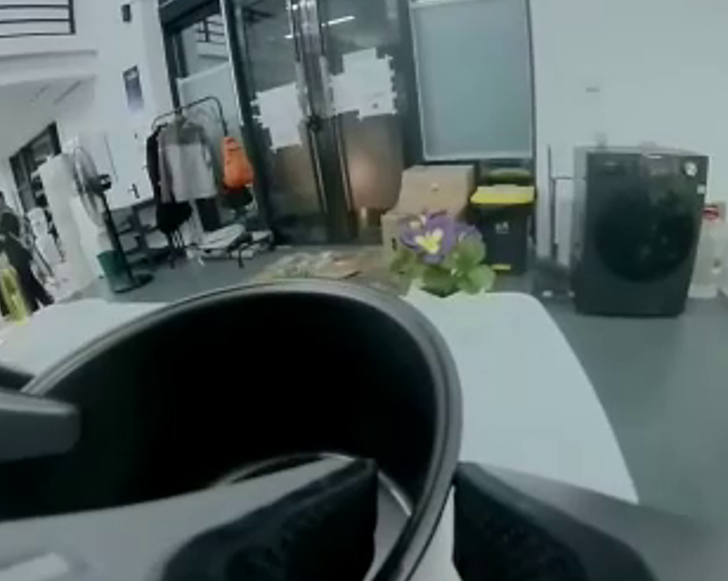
1. Between the point at <379, 154> and the point at <277, 204>, what's closest to the camera?
The point at <379, 154>.
2. Which would the camera see as farther away: the point at <648, 220> or the point at <369, 279>?
The point at <369, 279>.
3. The point at <407, 237> is how far from the camera, in meters?
0.36 m.
4. At what distance from the camera does the point at <171, 109> appear, in meters?
3.41 m.
5. Find the distance between the point at <329, 109> and the camera. (in meters)
2.88 m.
